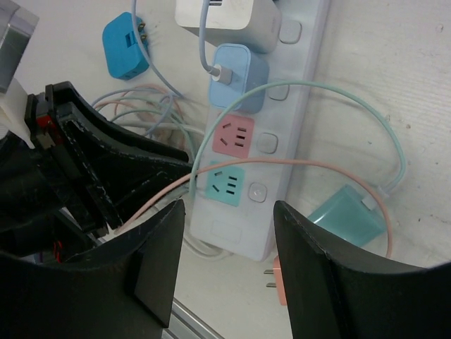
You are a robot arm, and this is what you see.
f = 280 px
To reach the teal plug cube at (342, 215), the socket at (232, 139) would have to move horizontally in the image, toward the right.
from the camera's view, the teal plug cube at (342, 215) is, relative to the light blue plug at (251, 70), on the right.
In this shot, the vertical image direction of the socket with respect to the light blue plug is down.
